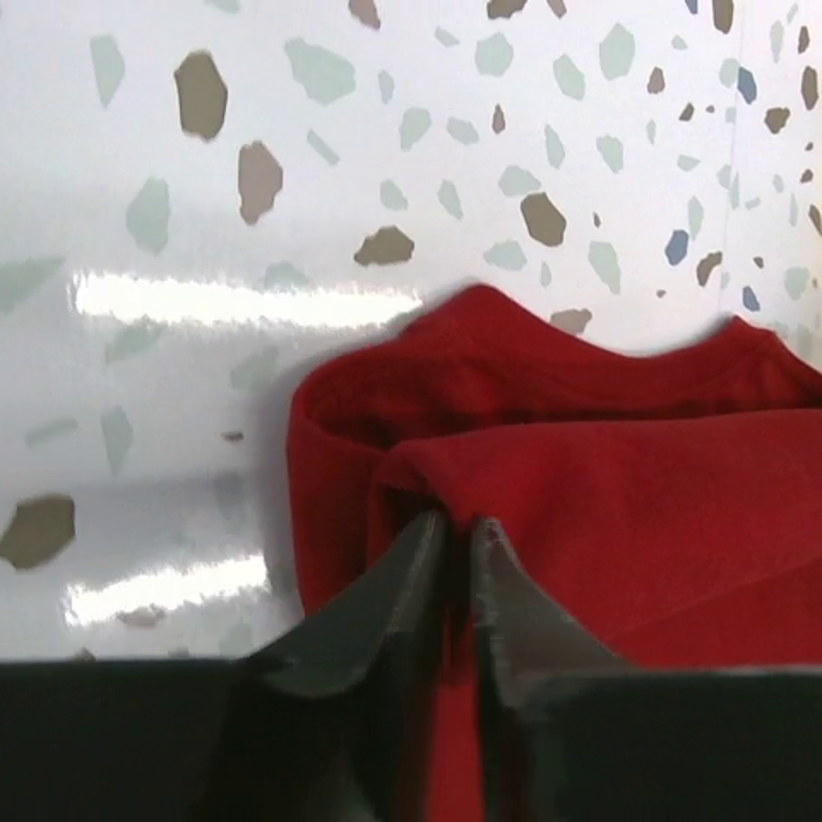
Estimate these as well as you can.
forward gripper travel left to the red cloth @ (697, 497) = 29mm
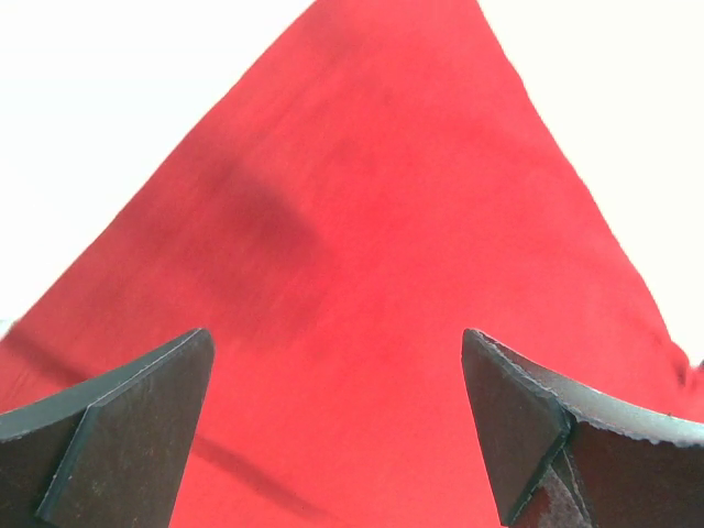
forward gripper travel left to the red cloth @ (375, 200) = 96mm
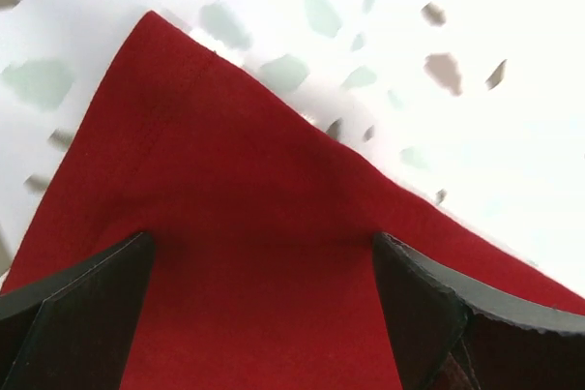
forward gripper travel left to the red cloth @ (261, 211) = 7mm
